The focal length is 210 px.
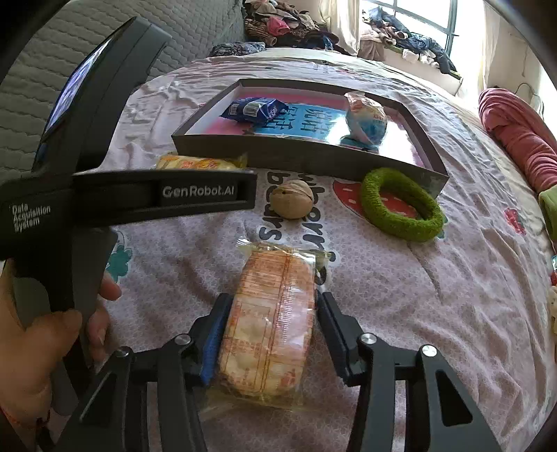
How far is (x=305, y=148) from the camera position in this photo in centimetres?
18.2

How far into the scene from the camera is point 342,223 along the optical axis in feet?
0.53

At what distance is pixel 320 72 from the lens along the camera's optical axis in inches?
16.85

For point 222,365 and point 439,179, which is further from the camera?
point 439,179

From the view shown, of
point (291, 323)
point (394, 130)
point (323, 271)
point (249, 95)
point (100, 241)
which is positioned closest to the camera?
point (100, 241)

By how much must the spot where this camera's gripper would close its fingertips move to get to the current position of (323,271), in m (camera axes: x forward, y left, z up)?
(0.004, -0.029, 0.018)

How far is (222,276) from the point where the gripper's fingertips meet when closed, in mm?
39

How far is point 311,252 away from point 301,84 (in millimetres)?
331

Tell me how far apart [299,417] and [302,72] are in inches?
24.09

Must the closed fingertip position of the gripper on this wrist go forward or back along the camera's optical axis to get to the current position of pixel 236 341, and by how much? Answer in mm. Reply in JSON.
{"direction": "back", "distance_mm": 47}

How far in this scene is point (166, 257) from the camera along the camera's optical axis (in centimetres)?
14.0

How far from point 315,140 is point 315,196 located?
94mm

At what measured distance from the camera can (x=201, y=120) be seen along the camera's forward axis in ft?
0.78

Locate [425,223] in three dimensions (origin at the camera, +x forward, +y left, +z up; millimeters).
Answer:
(138, -117, 16)

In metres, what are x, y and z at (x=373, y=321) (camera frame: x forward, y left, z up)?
(0.112, -0.058, -0.046)

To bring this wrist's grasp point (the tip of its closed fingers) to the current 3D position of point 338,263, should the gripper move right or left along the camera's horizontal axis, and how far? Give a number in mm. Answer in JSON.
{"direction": "right", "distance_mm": 40}

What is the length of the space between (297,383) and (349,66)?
884 mm

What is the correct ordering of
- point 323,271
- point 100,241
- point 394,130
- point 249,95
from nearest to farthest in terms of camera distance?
point 100,241 → point 323,271 → point 394,130 → point 249,95

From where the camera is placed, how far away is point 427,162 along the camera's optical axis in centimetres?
20.4

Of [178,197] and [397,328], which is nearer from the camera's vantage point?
[178,197]

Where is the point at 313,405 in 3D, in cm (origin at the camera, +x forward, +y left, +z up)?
(8.5, -1.9, -8.3)

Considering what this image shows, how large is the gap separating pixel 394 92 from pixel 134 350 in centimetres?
62.3

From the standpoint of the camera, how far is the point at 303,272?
4.21 inches

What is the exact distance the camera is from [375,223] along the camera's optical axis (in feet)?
0.51

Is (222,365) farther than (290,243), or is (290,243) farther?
(290,243)

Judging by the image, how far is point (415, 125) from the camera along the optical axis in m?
0.24
